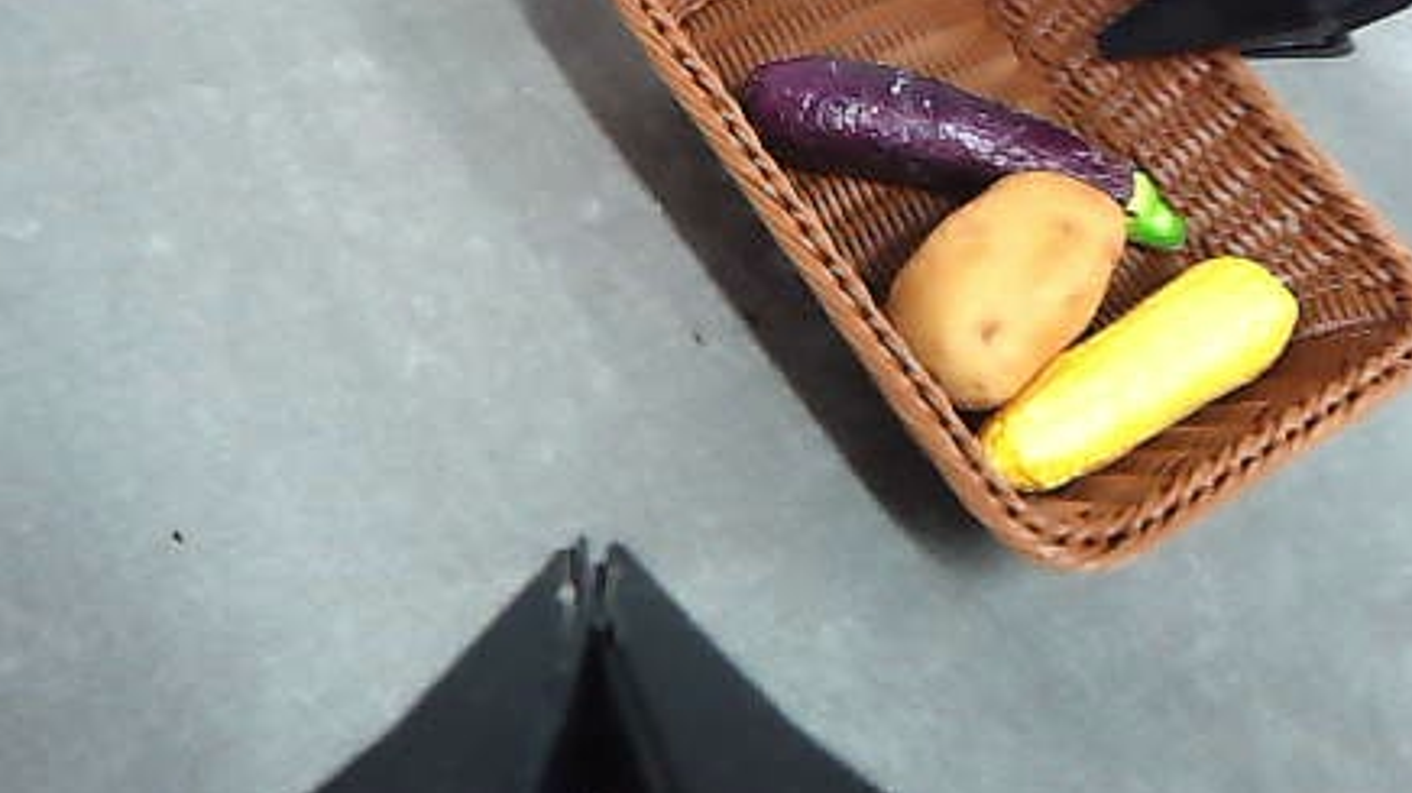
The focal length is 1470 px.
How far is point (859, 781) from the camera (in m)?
0.09
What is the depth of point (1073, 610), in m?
0.49
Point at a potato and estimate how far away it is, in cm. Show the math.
Location: (1008, 276)
Edge pixels: (948, 216), (1070, 338)
Span in the image = √((1070 − 948)² + (338 − 216)²) = 173 px
Actual span ≈ 5.7 cm
Depth = focal length × actual span ÷ span in the image = 1470 × 5.7 ÷ 173 = 48.4 cm
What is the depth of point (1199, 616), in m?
0.50
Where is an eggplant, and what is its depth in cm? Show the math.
Location: (830, 114)
Edge pixels: (744, 94), (1158, 187)
Span in the image = √((1158 − 744)² + (187 − 94)²) = 424 px
Actual span ≈ 16.2 cm
Depth = focal length × actual span ÷ span in the image = 1470 × 16.2 ÷ 424 = 56.2 cm
